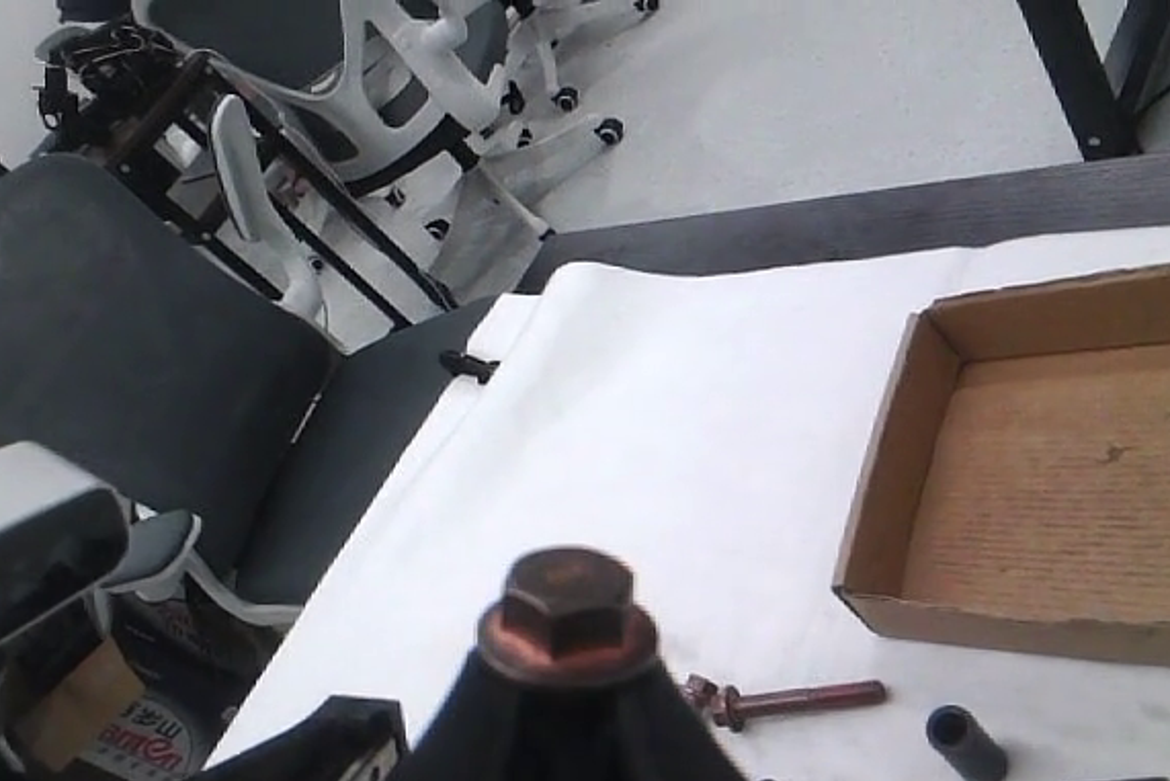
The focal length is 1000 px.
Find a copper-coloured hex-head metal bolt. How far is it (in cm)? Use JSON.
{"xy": [734, 708], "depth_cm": 44.0}
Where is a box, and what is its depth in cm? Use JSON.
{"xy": [1039, 507], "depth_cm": 41.8}
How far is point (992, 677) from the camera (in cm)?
39.1
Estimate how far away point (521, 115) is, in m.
2.86
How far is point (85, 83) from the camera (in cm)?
196.1
